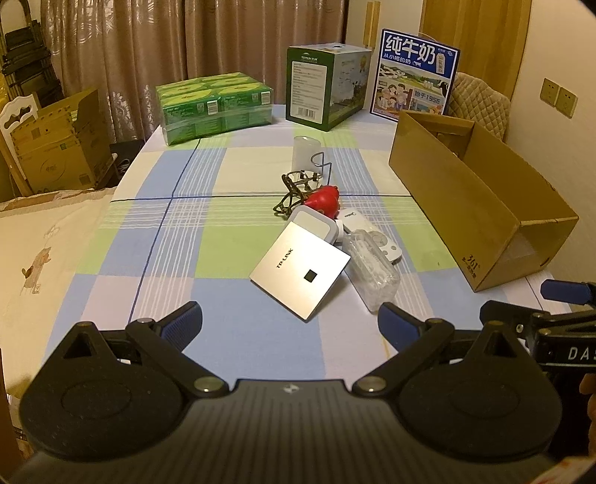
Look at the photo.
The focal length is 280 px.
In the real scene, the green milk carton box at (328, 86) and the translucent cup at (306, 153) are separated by 241 millimetres, point to point.
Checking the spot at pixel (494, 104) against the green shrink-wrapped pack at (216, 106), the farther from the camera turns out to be the spot at pixel (494, 104).
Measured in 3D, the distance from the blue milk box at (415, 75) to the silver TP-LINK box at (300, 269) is 673 millimetres.
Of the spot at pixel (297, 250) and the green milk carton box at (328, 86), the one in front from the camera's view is the spot at pixel (297, 250).
